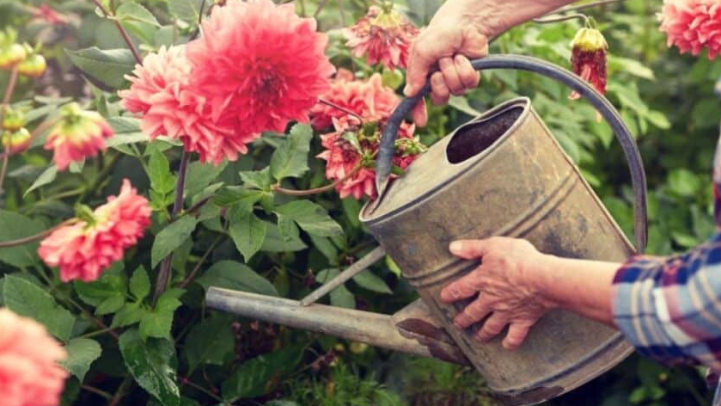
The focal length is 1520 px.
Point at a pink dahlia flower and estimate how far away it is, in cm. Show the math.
Location: (259, 67)
Edges: (199, 37), (320, 93)
Span in pixels = √((320 - 199)² + (93 - 37)²) = 133 px
Actual span ≈ 15.7 cm
Depth = focal length · actual span / span in pixels = 1520 · 15.7 / 133 = 179.4 cm
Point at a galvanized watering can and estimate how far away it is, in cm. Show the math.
Location: (473, 207)
Edges: (247, 316), (635, 147)
Span in pixels = √((635 - 247)² + (316 - 147)²) = 423 px
Actual span ≈ 52.0 cm
Depth = focal length · actual span / span in pixels = 1520 · 52.0 / 423 = 186.9 cm
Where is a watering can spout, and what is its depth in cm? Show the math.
Location: (348, 322)
Edges: (205, 295), (464, 356)
Span in pixels = √((464 - 205)² + (356 - 295)²) = 266 px
Actual span ≈ 34.5 cm
Depth = focal length · actual span / span in pixels = 1520 · 34.5 / 266 = 197.1 cm
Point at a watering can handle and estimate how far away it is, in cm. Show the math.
Location: (548, 73)
Edges: (400, 105), (635, 144)
Span in pixels = √((635 - 400)² + (144 - 105)²) = 238 px
Actual span ≈ 29.4 cm
Depth = focal length · actual span / span in pixels = 1520 · 29.4 / 238 = 187.8 cm
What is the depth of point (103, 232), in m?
1.672
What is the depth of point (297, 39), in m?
1.782
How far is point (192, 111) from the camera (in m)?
1.831
